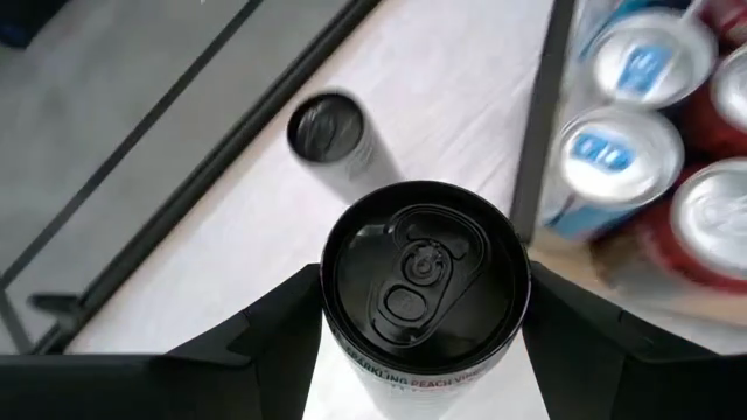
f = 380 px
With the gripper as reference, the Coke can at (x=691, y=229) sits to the right.
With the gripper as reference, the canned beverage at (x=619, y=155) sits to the right.
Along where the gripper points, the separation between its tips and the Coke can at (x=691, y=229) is 5.9 cm.
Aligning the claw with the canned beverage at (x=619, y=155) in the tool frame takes 10.1 cm right and 2.1 cm up.
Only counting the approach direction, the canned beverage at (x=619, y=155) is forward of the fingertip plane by 7.5 cm.
